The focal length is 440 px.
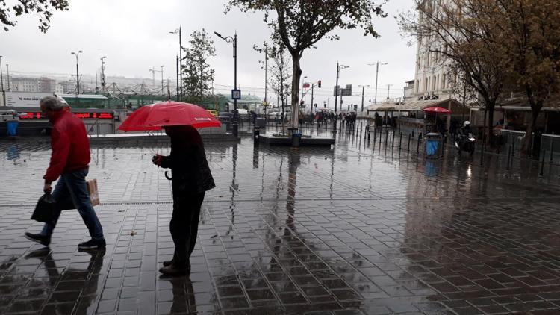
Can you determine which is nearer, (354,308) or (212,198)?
(354,308)

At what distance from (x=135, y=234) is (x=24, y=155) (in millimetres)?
11063

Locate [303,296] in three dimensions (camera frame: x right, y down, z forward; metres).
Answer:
(0.23, 1.38, 4.39)

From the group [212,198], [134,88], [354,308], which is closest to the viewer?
[354,308]

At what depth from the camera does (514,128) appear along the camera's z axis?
89.0 feet

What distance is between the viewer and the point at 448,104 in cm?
3578

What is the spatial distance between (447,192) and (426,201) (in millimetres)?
1427

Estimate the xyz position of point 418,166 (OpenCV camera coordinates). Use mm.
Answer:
(4733, 293, 15172)

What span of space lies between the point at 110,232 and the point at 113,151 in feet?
38.4

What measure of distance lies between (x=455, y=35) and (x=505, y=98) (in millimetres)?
6087

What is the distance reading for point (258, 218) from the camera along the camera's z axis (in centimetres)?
737

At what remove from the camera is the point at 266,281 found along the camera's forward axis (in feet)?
15.6

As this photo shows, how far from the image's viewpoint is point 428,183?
11.6 m

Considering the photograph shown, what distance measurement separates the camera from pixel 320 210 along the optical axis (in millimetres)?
8047

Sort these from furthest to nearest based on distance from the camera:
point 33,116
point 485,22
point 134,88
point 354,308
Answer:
1. point 134,88
2. point 33,116
3. point 485,22
4. point 354,308

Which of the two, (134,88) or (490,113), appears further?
(134,88)

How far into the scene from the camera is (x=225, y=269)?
5059 mm

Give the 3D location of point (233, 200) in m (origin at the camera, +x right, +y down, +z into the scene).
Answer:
(-0.91, 0.84, 8.70)

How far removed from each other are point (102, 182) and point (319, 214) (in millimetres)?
5470

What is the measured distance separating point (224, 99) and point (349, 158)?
4755 cm

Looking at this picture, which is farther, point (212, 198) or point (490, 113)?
point (490, 113)

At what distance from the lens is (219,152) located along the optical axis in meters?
17.5

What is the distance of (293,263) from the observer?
5.30 m
